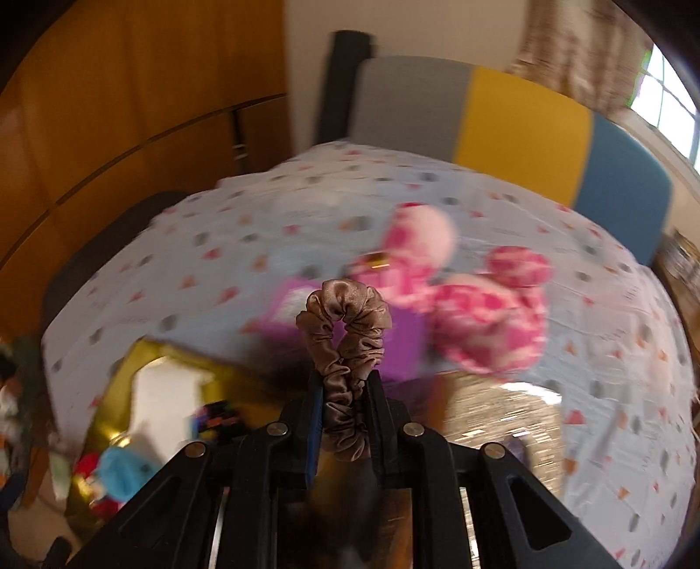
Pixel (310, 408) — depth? 92 millimeters
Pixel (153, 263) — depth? 414 millimeters
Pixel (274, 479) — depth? 67 millimeters
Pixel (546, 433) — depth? 132 millimeters
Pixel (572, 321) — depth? 321 millimeters
